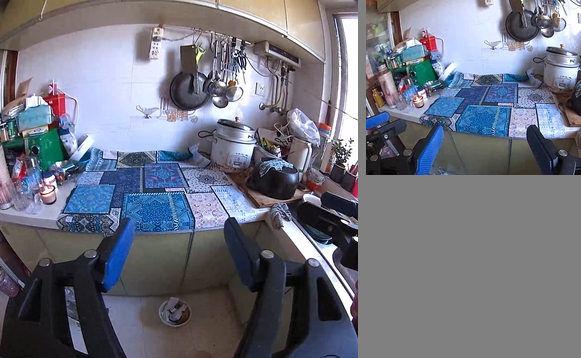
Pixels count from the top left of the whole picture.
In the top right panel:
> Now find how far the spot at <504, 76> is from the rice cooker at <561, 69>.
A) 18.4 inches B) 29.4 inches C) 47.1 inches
A)
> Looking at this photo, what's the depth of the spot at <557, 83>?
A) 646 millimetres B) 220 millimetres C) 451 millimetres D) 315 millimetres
A)
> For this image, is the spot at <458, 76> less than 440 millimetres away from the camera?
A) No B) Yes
A)
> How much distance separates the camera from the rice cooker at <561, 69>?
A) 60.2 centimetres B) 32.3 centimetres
A)
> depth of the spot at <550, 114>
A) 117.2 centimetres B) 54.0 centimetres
B)
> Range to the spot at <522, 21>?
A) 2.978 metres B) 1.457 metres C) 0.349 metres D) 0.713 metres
D)
